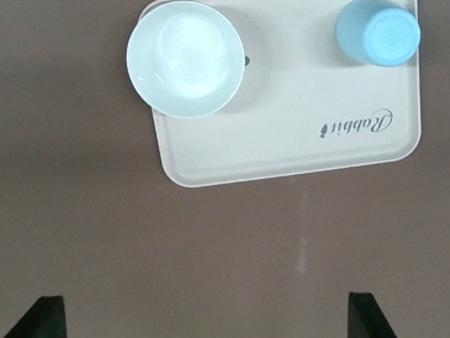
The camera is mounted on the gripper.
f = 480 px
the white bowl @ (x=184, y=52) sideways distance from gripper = Left by 5.0 cm.
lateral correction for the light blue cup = Right.
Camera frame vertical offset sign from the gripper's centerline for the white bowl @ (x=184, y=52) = Up.
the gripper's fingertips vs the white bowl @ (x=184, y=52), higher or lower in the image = Lower.
